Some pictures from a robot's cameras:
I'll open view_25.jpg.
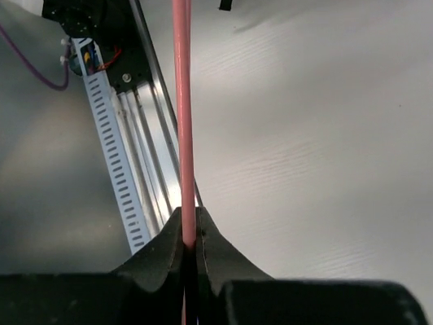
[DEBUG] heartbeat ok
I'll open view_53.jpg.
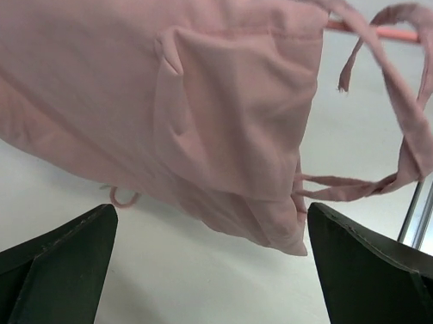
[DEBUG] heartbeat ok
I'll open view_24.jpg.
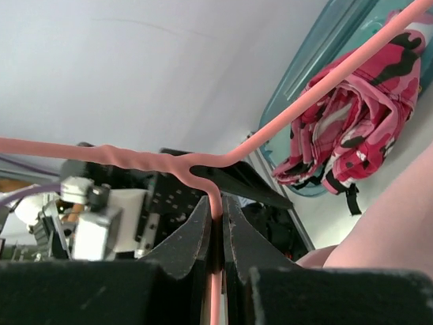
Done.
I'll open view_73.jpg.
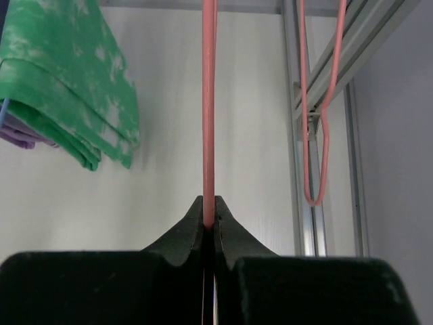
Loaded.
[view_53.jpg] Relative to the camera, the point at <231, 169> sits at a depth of 173 mm.
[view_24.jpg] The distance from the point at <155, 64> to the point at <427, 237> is 567 mm.
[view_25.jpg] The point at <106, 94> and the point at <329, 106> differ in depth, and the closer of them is the point at <329, 106>.
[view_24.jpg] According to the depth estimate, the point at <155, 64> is 623 mm from the camera.
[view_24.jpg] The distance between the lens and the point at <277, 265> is 73 mm.
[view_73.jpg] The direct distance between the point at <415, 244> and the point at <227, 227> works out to 429 mm.
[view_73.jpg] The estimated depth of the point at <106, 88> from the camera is 378 mm.
